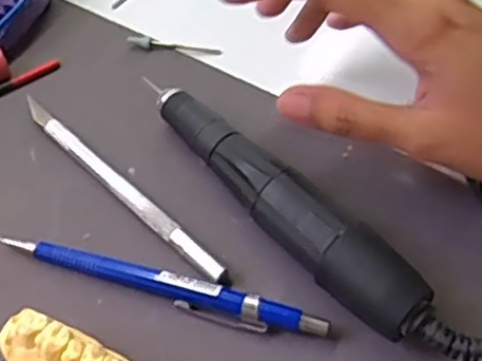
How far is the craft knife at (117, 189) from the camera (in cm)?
30.6
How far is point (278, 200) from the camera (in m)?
0.274
